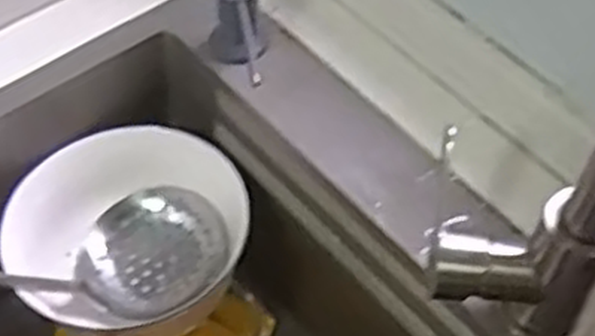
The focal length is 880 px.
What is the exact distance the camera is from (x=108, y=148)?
67.4cm

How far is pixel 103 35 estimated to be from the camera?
66.1 centimetres

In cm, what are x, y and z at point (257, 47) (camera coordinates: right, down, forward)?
(-2.9, -8.6, 64.0)

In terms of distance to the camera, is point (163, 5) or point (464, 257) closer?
point (464, 257)

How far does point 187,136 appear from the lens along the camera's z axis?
68.1cm

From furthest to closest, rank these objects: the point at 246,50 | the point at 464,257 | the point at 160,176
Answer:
the point at 160,176
the point at 246,50
the point at 464,257

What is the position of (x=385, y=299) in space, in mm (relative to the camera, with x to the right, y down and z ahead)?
(60, 90, 605)

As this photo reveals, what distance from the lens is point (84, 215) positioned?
682 millimetres

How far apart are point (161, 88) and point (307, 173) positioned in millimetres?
153

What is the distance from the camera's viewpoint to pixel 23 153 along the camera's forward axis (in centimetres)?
63.7

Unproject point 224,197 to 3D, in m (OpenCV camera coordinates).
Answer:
(-0.059, 0.024, 0.708)

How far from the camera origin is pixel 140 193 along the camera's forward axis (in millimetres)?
697

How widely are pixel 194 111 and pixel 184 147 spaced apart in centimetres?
3.4

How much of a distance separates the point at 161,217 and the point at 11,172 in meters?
0.12

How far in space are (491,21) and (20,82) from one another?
0.40 metres

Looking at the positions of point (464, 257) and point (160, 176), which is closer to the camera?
point (464, 257)

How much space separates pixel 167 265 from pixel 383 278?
0.19 meters

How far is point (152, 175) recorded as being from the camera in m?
0.69

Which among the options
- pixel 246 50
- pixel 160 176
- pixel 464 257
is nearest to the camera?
pixel 464 257

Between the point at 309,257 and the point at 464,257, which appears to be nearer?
the point at 464,257

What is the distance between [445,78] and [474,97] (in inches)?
1.07

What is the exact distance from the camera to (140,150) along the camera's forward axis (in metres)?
0.68

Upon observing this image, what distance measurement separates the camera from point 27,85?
62.9 centimetres
